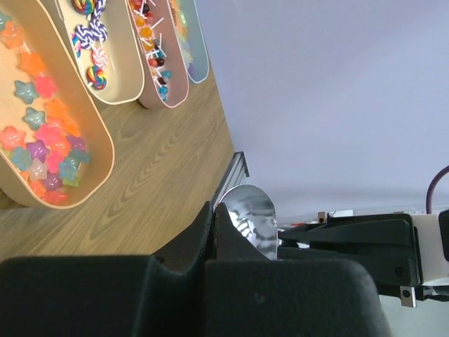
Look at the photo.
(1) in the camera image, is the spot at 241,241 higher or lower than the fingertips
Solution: In the camera image, the spot at 241,241 appears lower than the fingertips.
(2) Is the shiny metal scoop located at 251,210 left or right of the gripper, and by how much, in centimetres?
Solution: For the shiny metal scoop located at 251,210: 2.5cm to the right.
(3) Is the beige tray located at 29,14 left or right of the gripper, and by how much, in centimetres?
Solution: For the beige tray located at 29,14: 16.3cm to the left.
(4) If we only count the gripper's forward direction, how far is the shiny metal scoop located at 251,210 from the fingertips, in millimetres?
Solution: Around 25mm to go.
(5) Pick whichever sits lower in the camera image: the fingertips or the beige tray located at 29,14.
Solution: The fingertips are lower in the camera image.
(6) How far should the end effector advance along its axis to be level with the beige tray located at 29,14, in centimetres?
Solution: 17.3cm or so.
